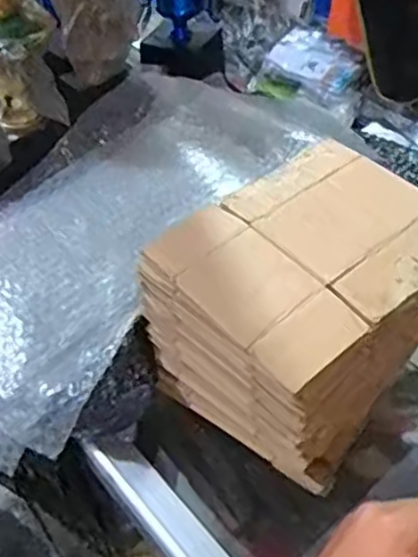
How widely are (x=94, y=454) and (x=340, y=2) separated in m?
1.997

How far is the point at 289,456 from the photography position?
510mm

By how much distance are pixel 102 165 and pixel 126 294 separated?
173mm

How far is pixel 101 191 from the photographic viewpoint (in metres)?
0.671

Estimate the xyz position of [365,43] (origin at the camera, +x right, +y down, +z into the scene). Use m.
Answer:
(0.523, -0.779, 2.184)

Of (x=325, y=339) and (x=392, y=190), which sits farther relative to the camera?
(x=392, y=190)

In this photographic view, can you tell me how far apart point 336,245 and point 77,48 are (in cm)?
37.3

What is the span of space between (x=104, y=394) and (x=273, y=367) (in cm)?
16.8

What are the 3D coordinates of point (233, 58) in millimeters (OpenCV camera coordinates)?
(94, -857, 2577)

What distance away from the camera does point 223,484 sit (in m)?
0.680

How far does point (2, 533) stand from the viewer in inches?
42.59

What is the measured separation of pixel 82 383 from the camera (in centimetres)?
55.1

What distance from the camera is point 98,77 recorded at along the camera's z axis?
702 mm

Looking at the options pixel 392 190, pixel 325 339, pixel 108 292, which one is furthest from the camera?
pixel 108 292

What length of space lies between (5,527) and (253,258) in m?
0.775

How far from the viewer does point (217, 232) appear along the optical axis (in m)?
0.508

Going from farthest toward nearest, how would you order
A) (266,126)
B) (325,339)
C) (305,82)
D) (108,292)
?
(305,82) → (266,126) → (108,292) → (325,339)

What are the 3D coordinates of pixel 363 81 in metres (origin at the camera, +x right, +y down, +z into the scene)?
(0.530, -0.674, 2.274)

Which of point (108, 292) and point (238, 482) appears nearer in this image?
point (108, 292)

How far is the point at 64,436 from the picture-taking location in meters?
0.545

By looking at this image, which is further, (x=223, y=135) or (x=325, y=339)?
(x=223, y=135)

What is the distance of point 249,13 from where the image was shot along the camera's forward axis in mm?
2585

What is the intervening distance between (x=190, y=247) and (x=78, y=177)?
23.3cm
